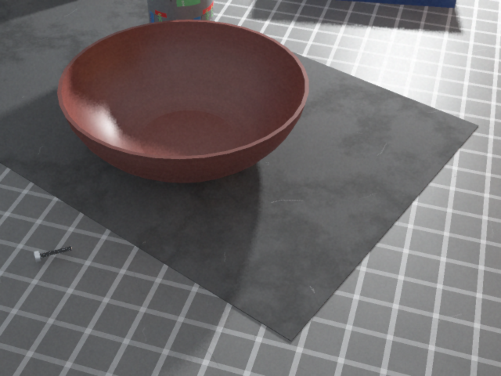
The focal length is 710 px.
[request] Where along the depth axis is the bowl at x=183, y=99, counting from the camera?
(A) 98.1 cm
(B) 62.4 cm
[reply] (B)
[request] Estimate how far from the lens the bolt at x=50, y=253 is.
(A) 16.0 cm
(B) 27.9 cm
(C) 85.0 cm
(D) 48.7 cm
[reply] (D)
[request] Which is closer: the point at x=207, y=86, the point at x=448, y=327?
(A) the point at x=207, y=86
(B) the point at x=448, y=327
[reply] (B)
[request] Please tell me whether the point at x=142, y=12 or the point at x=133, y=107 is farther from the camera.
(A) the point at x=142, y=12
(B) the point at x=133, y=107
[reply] (A)
